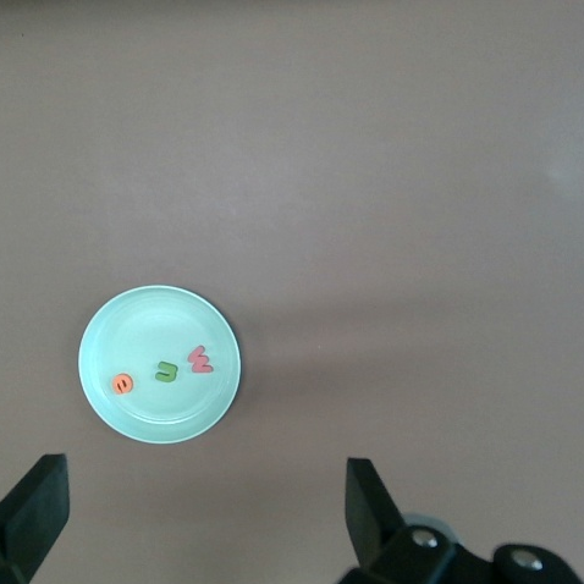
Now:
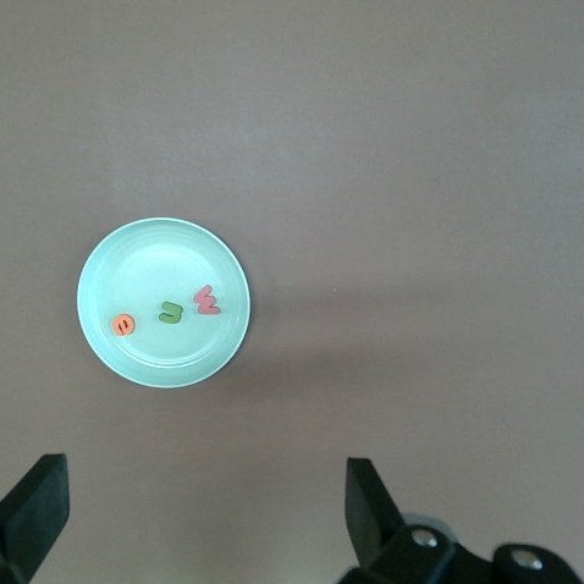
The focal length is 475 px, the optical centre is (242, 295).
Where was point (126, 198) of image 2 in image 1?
[123, 266]
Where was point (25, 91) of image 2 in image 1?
[29, 171]
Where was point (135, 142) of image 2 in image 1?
[131, 215]
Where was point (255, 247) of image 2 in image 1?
[244, 309]
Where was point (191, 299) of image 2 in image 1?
[185, 359]
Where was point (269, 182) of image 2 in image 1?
[255, 249]
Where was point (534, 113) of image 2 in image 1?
[496, 182]
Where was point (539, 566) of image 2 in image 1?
on the gripper
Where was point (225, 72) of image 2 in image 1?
[212, 151]
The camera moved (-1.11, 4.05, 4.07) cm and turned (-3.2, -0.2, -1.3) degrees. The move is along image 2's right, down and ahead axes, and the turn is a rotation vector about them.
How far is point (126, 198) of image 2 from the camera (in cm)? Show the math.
Same point in image 1: (123, 266)
Lens distortion: small
Without the rotation = (123, 266) rotated by (3.2, 0.2, 1.3) degrees = (125, 237)
Parallax in y = 237 − 198 = 39 px
Pixels from centre = 237 − 295 = -58 px
Depth = (focal length × move down − pixels from centre × move ahead) / parallax = (475 × 4.05 − (-58) × 4.07) / 39 = (1923.75 − (-236.06)) / 39 = 2159.81 / 39 = 55.4 cm
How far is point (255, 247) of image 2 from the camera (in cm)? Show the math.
Same point in image 1: (244, 309)
Lens distortion: small
Without the rotation = (244, 309) rotated by (3.2, 0.2, 1.3) degrees = (246, 283)
Parallax in y = 283 − 247 = 36 px
Pixels from centre = 283 − 295 = -12 px
Depth = (focal length × move down − pixels from centre × move ahead) / parallax = (475 × 4.05 − (-12) × 4.07) / 36 = (1923.75 − (-48.84)) / 36 = 1972.59 / 36 = 54.8 cm
